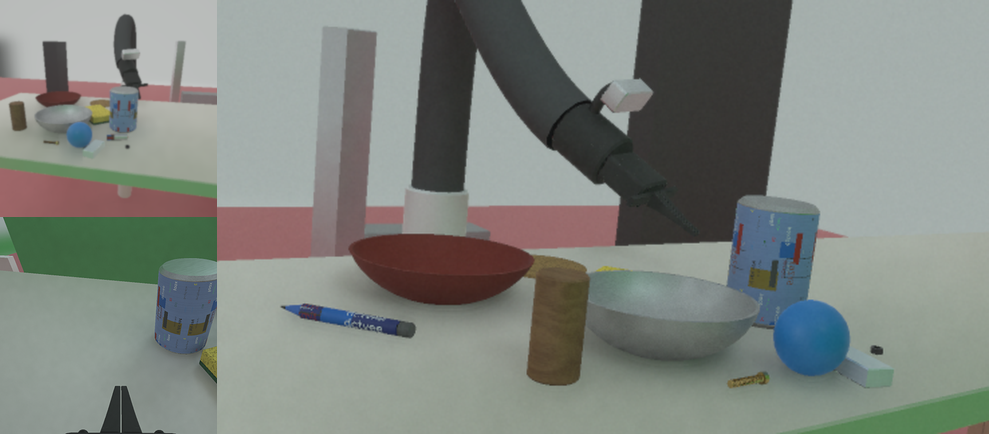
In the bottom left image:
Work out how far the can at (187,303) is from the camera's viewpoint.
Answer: 18.7 cm
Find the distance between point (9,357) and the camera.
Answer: 26.7 cm
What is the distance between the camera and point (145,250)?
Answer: 72.9 cm
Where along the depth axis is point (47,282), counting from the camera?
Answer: 51.2 cm
